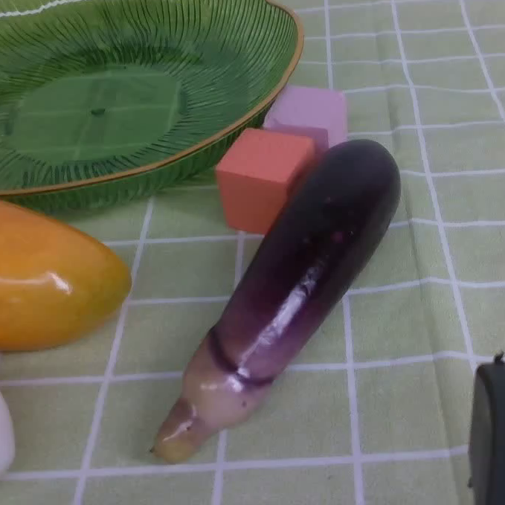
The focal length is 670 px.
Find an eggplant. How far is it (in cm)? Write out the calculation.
Location: (303, 275)
Opposite edges: (239, 282), (317, 329)
Size in the image = sqrt((317 - 239)**2 + (329 - 282)**2) = 91 px
True size ~ 3.5 cm
Depth = focal length * true size / size in the image = 670 * 3.5 / 91 = 25.8 cm
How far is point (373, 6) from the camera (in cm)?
49.3
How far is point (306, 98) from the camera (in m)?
0.35
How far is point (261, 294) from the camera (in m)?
0.25
